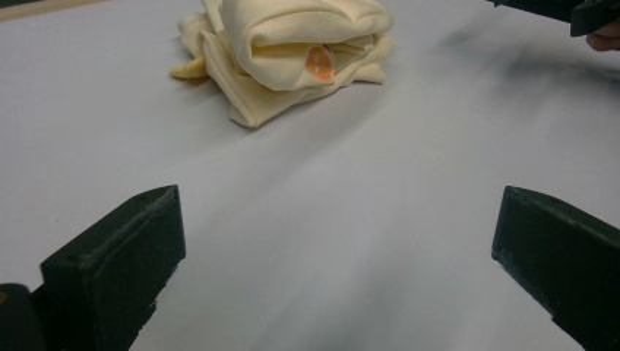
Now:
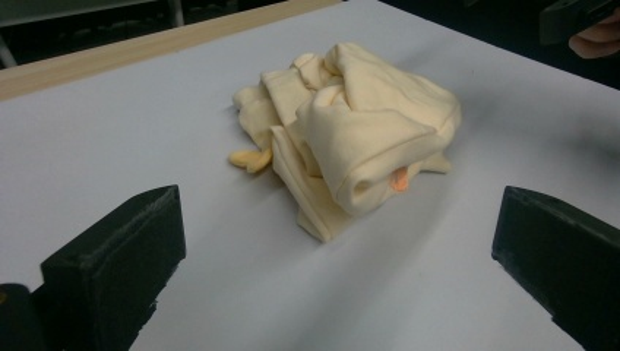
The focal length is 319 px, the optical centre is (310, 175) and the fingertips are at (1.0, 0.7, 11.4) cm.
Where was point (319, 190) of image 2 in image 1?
[246, 84]
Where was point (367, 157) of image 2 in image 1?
[264, 17]
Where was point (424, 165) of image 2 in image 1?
[359, 74]
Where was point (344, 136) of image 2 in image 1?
[245, 5]
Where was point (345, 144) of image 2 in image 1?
[246, 10]
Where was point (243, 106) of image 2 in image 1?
[185, 27]
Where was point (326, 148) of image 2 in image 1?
[232, 20]
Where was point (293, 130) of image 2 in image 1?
[223, 35]
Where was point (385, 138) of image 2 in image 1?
[282, 4]
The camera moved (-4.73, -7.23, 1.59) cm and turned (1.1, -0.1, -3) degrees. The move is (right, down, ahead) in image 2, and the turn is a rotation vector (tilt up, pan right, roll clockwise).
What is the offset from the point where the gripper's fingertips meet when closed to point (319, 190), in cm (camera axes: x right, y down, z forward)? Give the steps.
Same point in image 1: (246, 84)
Lens distortion: small
Without the rotation = (246, 84) rotated by (-1.1, 0.1, 3) degrees = (252, 87)
Disparity in y = 87 − 190 = -103 px
Pixels from centre = 87 − 175 = -88 px
Depth = (focal length × move down − pixels from centre × move ahead) / disparity = (319 × (-7.23) − (-88) × 1.59) / (-103) = (-2306.37 − (-139.92)) / (-103) = -2166.45 / (-103) = 21.0 cm
Right of the camera = (x − centre x) × depth / focal length = (319 − 310) × 21.0 / 319 = 0.6 cm
Down from the camera = (y − centre y) × depth / focal length = (190 − 175) × 21.0 / 319 = 1.0 cm
Offset = (right, down, depth) − fingertips = (0.6, 1.0, 21.0) − (1.0, 0.7, 11.4) = (-0.4, 0.3, 9.6) cm
Between the fingers? no
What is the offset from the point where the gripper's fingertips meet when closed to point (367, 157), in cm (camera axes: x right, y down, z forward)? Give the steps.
Same point in image 1: (264, 17)
Lens distortion: small
Without the rotation = (264, 17) rotated by (-1.1, 0.1, 3) degrees = (273, 22)
Disparity in y = 22 − 157 = -135 px
Pixels from centre = 22 − 175 = -153 px
Depth = (focal length × move down − pixels from centre × move ahead) / disparity = (319 × (-7.23) − (-153) × 1.59) / (-135) = (-2306.37 − (-243.27)) / (-135) = -2063.1 / (-135) = 15.3 cm
Right of the camera = (x − centre x) × depth / focal length = (367 − 310) × 15.3 / 319 = 2.7 cm
Down from the camera = (y − centre y) × depth / focal length = (157 − 175) × 15.3 / 319 = -0.9 cm
Offset = (right, down, depth) − fingertips = (2.7, -0.9, 15.3) − (1.0, 0.7, 11.4) = (1.7, -1.6, 3.9) cm
Between the fingers? no
